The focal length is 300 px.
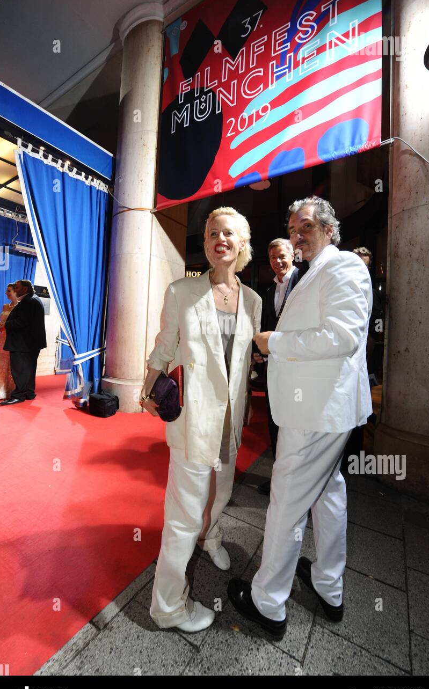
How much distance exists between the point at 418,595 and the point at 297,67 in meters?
4.79

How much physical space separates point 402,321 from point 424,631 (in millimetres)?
2269

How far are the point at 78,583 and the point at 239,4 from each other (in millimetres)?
6401

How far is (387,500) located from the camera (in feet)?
8.18

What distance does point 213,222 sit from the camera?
57.1 inches

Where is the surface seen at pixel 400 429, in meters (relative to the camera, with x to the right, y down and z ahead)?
(1.74, 0.80, 2.79)

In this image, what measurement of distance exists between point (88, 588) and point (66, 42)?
8.01m

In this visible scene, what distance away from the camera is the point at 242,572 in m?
1.67

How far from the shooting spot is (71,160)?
4.69 metres

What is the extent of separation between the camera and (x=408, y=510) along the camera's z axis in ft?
7.78

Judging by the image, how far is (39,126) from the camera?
4167 mm

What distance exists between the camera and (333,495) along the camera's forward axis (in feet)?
4.57

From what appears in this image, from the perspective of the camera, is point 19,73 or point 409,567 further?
point 19,73

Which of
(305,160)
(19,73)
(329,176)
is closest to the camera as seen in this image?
(305,160)

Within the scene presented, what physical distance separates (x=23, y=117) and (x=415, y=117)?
4501 millimetres

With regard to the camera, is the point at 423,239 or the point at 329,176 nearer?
the point at 423,239

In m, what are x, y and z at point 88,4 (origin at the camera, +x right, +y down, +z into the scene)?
(-1.99, -5.39, 4.95)

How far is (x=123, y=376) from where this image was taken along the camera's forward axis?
4.94 m

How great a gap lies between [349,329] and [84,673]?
5.41 feet

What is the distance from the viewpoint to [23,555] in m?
1.77

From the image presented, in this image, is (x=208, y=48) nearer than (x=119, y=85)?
Yes

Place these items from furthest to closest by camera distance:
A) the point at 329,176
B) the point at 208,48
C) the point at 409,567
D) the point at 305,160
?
the point at 329,176 > the point at 208,48 > the point at 305,160 > the point at 409,567

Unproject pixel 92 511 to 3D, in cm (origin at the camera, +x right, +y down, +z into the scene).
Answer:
(-91, 124, 223)
